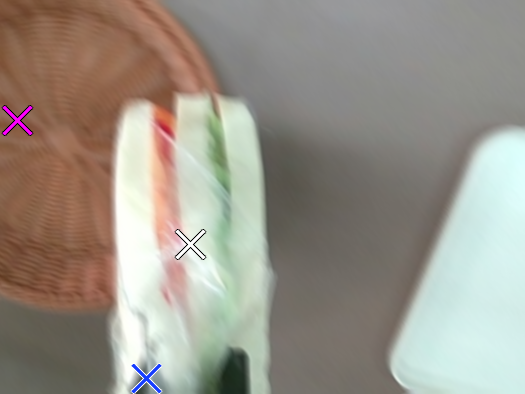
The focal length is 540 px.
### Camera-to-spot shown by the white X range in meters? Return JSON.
{"value_m": 0.155}

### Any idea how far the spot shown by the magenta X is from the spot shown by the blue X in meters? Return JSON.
{"value_m": 0.403}

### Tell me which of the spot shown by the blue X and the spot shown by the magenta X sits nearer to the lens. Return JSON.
{"value": "spot shown by the blue X"}

